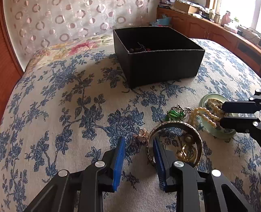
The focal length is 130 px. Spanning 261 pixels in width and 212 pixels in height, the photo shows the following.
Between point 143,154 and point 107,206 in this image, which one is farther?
point 143,154

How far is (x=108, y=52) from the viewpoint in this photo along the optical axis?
0.878ft

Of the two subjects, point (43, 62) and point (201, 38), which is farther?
point (201, 38)

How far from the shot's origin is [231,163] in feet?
0.331

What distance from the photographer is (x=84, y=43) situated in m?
1.036

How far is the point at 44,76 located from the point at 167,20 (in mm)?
1920

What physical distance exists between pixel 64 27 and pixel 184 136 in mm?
2072

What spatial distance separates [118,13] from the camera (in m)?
1.576

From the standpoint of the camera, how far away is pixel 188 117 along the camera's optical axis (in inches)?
5.83

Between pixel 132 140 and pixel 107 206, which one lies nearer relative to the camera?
pixel 107 206

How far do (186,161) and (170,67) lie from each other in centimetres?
13.1

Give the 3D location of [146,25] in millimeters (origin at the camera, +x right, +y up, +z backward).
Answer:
(257, 1418, -1847)

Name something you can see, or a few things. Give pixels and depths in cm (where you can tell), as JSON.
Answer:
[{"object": "metal bangle", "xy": [175, 134]}, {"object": "blue-floral bedspread", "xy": [74, 101], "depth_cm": 17.2}]

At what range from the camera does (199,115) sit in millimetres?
136

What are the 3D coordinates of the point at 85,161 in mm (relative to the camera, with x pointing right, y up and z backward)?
(-49, -58, -117)

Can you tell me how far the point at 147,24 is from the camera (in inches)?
72.10

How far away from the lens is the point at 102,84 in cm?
19.3

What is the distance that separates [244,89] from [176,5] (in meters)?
1.900
